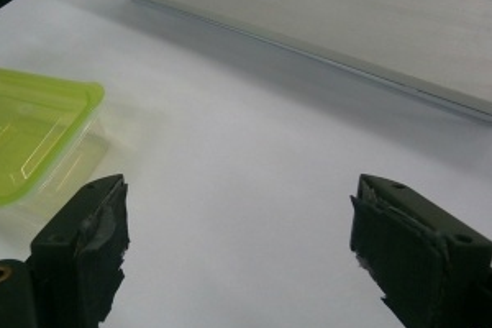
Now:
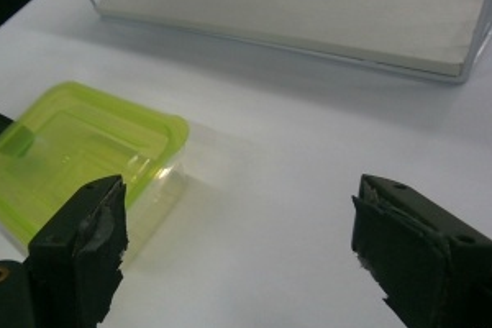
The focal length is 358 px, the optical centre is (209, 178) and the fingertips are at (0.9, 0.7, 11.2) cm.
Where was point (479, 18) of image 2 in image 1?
out of view
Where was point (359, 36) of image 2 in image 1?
[403, 60]
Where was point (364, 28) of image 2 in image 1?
[409, 53]
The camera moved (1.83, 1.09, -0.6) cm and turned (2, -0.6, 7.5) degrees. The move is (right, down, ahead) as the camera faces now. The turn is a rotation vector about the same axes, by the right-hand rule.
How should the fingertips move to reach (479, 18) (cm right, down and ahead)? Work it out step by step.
Match in image 1: out of view, so can't triangulate
Depth by eye ≈ 19.0 cm
Right of the camera ≈ 14.5 cm
Down from the camera ≈ -8.6 cm
Offset = (right, down, depth) - fingertips = (14.5, -8.6, 19.0) - (0.9, 0.7, 11.2) = (13.6, -9.3, 7.8) cm
Between the fingers? no
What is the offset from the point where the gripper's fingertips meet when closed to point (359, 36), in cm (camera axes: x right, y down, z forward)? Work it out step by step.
Match in image 1: (403, 60)
Lens distortion: small
With the camera's turn undone = (403, 60) rotated by (-2, 0.6, -7.5) degrees = (389, 49)
Shift in x = 389 - 359 = 30 px
Pixels from centre = 389 - 209 = 180 px
Depth = (focal length · move right - pixels from centre · move ahead) / shift = (358 · 1.83 - 180 · (-0.6)) / 30 = (655.14 - (-108)) / 30 = 763.14 / 30 = 25.4 cm
Right of the camera ≈ 10.8 cm
Down from the camera ≈ -10.1 cm
Offset = (right, down, depth) - fingertips = (10.8, -10.1, 25.4) - (0.9, 0.7, 11.2) = (9.9, -10.8, 14.2) cm
Between the fingers? no
